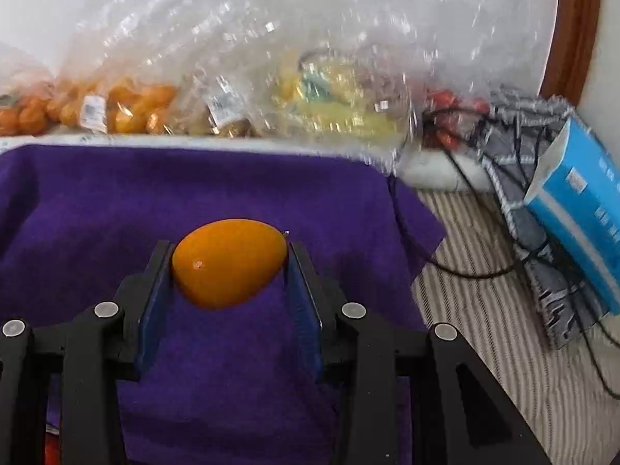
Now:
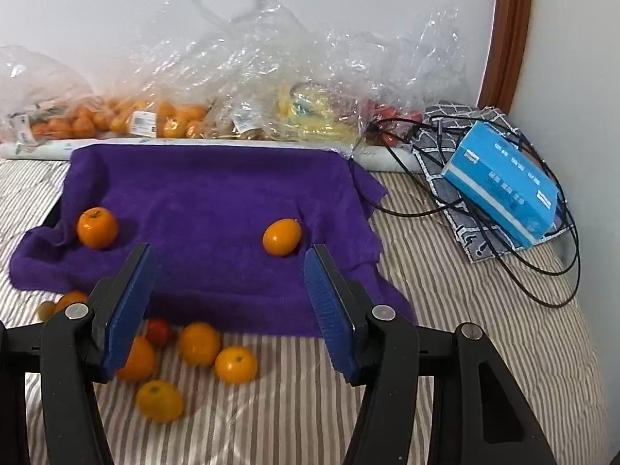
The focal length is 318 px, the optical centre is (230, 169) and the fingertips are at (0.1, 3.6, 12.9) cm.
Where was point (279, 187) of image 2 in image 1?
[274, 214]
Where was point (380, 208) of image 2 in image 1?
[435, 262]
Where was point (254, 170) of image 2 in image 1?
[236, 185]
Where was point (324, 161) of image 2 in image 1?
[348, 177]
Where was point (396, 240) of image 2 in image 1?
[451, 309]
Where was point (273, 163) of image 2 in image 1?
[265, 175]
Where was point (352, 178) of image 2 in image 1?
[394, 208]
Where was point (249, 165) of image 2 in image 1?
[228, 177]
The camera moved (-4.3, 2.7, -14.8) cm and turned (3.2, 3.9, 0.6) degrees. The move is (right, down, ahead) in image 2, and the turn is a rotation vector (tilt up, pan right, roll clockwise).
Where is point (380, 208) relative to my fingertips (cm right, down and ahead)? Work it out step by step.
In image 1: (435, 262)
Lens distortion: too large to triangulate
Depth by eye ≈ 32.1 cm
Right of the camera ≈ 16.5 cm
Down from the camera ≈ 4.3 cm
Offset = (right, down, depth) - fingertips = (16.5, 4.3, 32.1) - (0.1, 3.6, 12.9) = (16.4, 0.7, 19.2) cm
Between the fingers? no
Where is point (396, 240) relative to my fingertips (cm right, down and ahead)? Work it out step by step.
In image 1: (451, 309)
Lens distortion: too large to triangulate
Depth by eye ≈ 30.3 cm
Right of the camera ≈ 17.8 cm
Down from the camera ≈ 7.6 cm
Offset = (right, down, depth) - fingertips = (17.8, 7.6, 30.3) - (0.1, 3.6, 12.9) = (17.7, 4.0, 17.4) cm
Between the fingers? no
